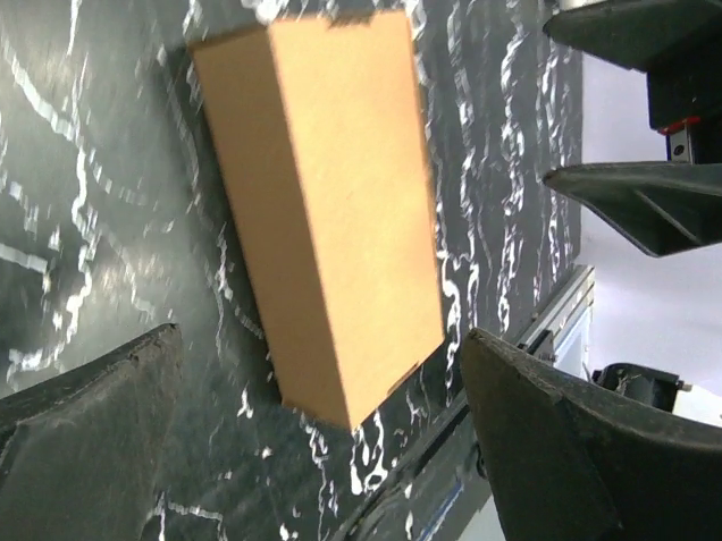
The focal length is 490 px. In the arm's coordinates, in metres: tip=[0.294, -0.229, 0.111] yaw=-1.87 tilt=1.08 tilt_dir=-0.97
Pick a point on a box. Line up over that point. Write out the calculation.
Box: pixel (308, 79)
Where the gripper would land: (160, 302)
Offset right in the picture ~ 0.032 m
Offset up in the picture ~ 0.087 m
Picture right, in the arm's axes = (cos(yaw), sin(yaw)) = (cos(-1.87), sin(-1.87)) = (-0.295, -0.956)
Picture up, in the arm's axes = (-sin(yaw), cos(yaw)) = (0.956, -0.295)
Move = offset right * picture right + offset up * picture up = 0.032 * (-0.295, -0.956) + 0.087 * (0.956, -0.295) = (0.074, -0.056) m
Target = tip + move = (0.294, -0.229) + (0.074, -0.056) = (0.368, -0.285) m
Length of the move = sqrt(0.074**2 + (-0.056)**2) = 0.093 m
Lined up before moving (within 0.02 m)? 0.093 >= 0.02, so no
